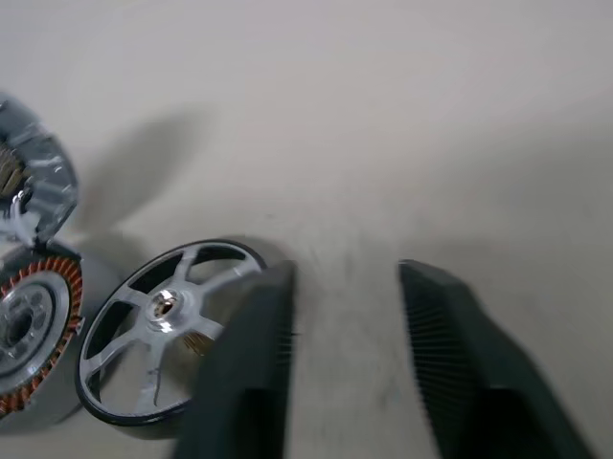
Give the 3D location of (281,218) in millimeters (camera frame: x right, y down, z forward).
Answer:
(-10, -6, 183)

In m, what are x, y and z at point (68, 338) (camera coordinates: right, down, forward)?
(-0.104, 0.048, 0.168)

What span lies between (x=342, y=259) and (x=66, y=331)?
129 millimetres

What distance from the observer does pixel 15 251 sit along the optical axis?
20.5 centimetres

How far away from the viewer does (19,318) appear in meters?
0.185

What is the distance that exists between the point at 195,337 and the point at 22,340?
0.093 metres

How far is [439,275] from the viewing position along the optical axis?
84 mm

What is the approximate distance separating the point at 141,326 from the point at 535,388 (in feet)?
0.467

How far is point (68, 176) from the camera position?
179 millimetres

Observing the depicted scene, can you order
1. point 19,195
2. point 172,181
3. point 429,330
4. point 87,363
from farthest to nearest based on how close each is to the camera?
point 172,181 → point 19,195 → point 87,363 → point 429,330

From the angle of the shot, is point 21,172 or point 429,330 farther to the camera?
point 21,172

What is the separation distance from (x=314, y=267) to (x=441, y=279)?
87 millimetres

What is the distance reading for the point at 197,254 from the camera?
0.174 m

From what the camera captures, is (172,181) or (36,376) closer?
(36,376)

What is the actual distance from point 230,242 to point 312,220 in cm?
3.9

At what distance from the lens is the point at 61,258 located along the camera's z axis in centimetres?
19.7

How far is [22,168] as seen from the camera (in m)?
0.181

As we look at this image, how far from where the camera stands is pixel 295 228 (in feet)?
0.581

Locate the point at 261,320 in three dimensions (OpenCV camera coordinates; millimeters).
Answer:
(-8, 17, 71)

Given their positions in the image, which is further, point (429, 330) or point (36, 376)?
point (36, 376)

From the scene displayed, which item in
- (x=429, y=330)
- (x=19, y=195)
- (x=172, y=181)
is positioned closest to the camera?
(x=429, y=330)

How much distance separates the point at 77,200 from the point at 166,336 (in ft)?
0.296

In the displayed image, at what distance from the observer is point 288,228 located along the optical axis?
0.178 meters
